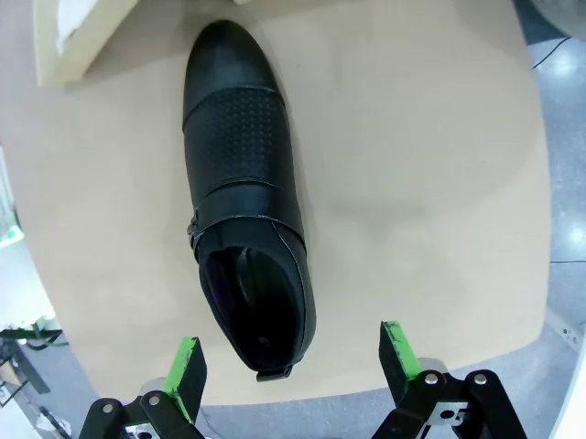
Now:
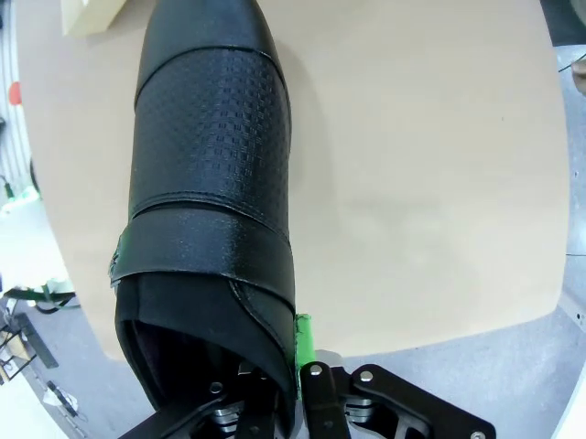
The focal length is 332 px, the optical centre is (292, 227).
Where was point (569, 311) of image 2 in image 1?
[556, 326]
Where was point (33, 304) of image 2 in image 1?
[24, 342]
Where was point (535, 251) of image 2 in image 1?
[516, 287]
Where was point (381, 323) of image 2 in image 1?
[367, 363]
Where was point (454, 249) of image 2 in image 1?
[436, 291]
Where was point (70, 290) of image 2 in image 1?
[57, 327]
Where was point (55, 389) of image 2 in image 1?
[48, 414]
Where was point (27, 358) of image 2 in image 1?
[19, 383]
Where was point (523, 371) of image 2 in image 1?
[514, 379]
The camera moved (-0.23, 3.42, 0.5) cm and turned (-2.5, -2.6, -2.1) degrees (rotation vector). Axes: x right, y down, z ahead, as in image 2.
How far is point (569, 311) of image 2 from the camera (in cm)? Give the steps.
Same point in image 1: (556, 326)
Lens distortion: too large to triangulate
Estimated depth ≈ 48.4 cm
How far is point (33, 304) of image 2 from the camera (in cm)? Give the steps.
Same point in image 1: (24, 342)
Lens distortion: too large to triangulate
Estimated depth ≈ 48.9 cm
